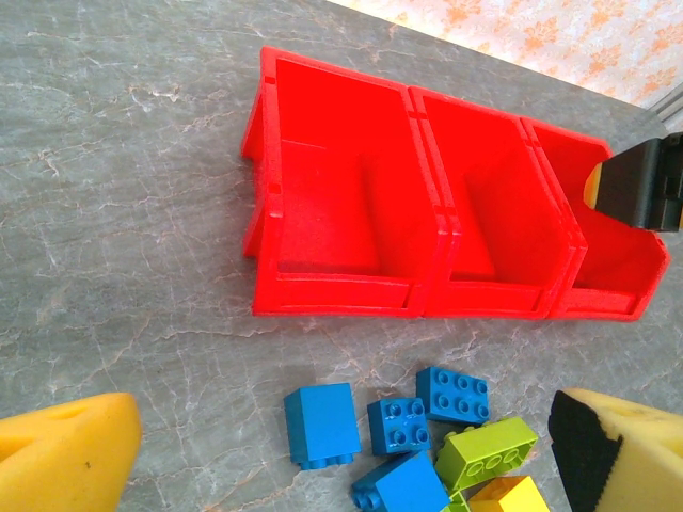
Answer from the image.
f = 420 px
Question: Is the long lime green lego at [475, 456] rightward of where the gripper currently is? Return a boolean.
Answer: True

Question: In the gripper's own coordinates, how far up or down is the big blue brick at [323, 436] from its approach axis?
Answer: Down by 12 cm.

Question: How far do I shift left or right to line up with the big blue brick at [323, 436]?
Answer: Left by 1 cm.

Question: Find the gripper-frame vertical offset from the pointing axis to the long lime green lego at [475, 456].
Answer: Down by 15 cm.

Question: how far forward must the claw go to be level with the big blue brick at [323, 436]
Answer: Approx. 10 cm.

